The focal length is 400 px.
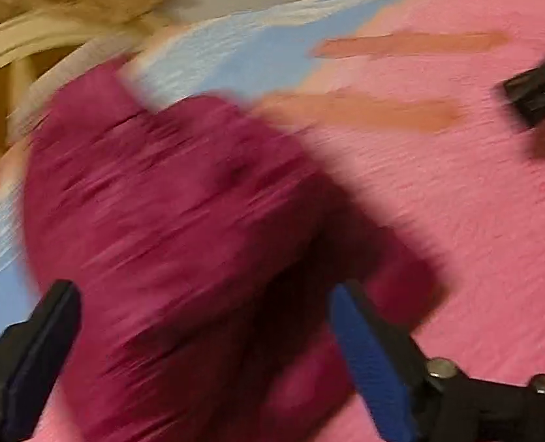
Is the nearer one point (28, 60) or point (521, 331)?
point (521, 331)

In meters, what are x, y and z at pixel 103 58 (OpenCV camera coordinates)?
(-0.619, -0.605, 1.318)

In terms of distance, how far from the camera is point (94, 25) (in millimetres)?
1492

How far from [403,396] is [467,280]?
0.114 metres

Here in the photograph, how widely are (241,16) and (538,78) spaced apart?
80.4cm

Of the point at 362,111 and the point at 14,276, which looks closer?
the point at 362,111

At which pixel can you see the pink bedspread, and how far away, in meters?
[527, 283], 0.148 meters

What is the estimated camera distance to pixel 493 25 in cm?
28.4

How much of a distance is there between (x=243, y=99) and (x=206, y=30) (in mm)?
602

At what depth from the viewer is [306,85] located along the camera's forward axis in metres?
0.391

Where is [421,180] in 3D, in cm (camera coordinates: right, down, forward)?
(8.8, -2.2, 22.3)

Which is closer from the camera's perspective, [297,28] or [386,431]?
[386,431]

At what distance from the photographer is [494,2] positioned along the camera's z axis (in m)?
0.308

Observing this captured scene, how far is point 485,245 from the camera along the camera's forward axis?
0.173m

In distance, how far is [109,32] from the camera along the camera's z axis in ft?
5.040

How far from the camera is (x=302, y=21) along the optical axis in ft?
1.869

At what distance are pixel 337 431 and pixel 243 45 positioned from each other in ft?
2.054

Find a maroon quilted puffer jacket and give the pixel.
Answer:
(200, 264)

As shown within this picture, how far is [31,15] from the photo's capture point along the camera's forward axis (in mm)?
1332
